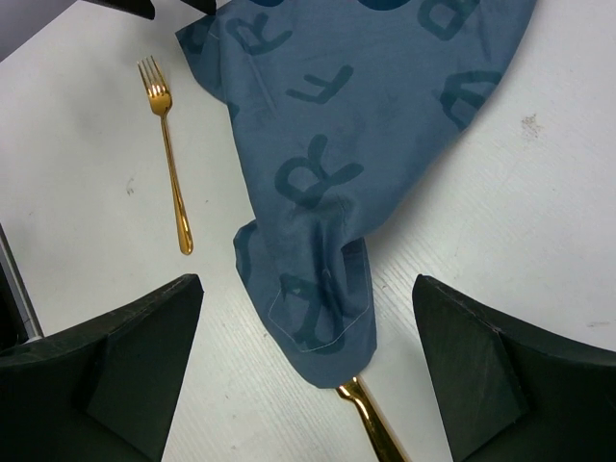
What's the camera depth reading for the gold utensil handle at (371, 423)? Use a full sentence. The depth of the gold utensil handle at (371, 423) is 10.2 inches.
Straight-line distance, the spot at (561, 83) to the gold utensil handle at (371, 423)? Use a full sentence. The real-world distance between the spot at (561, 83) and the gold utensil handle at (371, 423) is approximately 11.6 inches.
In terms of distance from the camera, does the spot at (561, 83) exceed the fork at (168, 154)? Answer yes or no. No.
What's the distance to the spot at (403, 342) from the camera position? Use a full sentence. Along the camera's viewing axis, the spot at (403, 342) is 10.6 inches out.
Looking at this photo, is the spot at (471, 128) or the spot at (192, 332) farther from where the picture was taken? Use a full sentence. Between the spot at (471, 128) and the spot at (192, 332), the object deeper in the scene is the spot at (471, 128).
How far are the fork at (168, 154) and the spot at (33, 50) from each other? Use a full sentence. The fork at (168, 154) and the spot at (33, 50) are 10.5 inches apart.
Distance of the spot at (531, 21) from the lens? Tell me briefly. The depth at the spot at (531, 21) is 12.4 inches.
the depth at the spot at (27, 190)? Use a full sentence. The spot at (27, 190) lies at roughly 15.6 inches from the camera.
